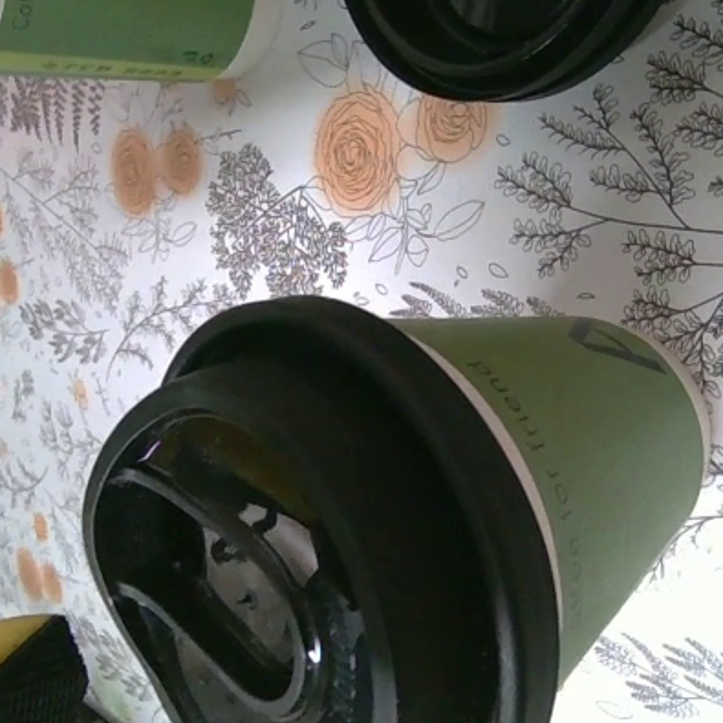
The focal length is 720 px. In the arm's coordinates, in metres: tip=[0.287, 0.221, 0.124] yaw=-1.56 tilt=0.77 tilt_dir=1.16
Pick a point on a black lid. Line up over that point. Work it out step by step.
Black lid: at (476, 15)
Spot straight below the gripper: (431, 643)
Gap right in the image ~ -0.061 m (as if seen from straight overhead; perspective puts the point's pixel right of the landing spot)
Gap up in the image ~ 0.114 m
Image right, in the arm's axes = (cos(yaw), sin(yaw)) = (cos(-1.56), sin(-1.56)) = (0.011, -1.000)
Image up, in the arm's axes = (-sin(yaw), cos(yaw)) = (1.000, 0.011)
Move = gap right * image right + gap up * image up = -0.061 * (0.011, -1.000) + 0.114 * (1.000, 0.011) = (0.113, 0.062) m
New position = tip + move = (0.287, 0.221) + (0.113, 0.062) = (0.400, 0.283) m
Distance to move = sqrt(0.113**2 + 0.062**2) = 0.129 m
Lined up already (within 0.02 m)? 0.129 >= 0.02, so no
